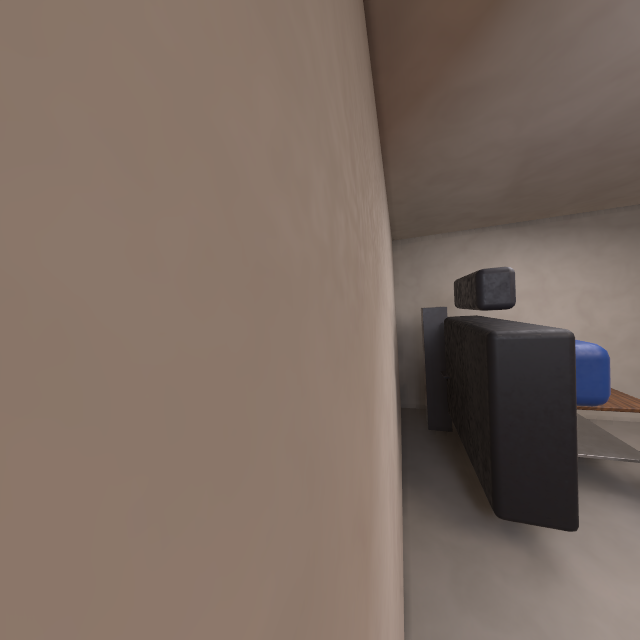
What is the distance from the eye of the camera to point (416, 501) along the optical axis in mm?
2296

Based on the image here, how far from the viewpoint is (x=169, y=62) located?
0.08m

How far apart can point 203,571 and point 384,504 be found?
2.589 feet

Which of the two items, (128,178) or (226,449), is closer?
(128,178)

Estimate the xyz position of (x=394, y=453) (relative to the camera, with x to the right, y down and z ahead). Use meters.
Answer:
(0.426, 0.763, 1.377)

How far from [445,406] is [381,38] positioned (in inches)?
148.80

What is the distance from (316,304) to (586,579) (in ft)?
9.22

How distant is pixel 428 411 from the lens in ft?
11.62

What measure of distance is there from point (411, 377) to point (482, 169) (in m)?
3.22

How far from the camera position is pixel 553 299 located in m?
3.60

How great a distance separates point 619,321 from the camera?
11.096ft

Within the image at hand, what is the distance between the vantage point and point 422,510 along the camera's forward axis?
2.19 meters

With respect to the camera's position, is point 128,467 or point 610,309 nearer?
point 128,467

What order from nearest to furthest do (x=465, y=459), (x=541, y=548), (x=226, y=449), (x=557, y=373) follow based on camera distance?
(x=226, y=449) → (x=557, y=373) → (x=541, y=548) → (x=465, y=459)

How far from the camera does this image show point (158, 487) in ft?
0.23

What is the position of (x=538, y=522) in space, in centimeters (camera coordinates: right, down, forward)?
(151.5, 140.4, 167.2)

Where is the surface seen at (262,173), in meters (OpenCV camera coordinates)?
(-0.033, -0.084, 0.138)

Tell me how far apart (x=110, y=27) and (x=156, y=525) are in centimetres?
14.0

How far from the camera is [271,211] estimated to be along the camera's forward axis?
0.477ft

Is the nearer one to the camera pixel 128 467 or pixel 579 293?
pixel 128 467

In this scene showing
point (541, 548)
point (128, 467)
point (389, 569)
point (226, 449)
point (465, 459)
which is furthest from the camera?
point (465, 459)

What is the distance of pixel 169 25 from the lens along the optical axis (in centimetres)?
8.3

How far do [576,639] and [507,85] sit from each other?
300.8 centimetres
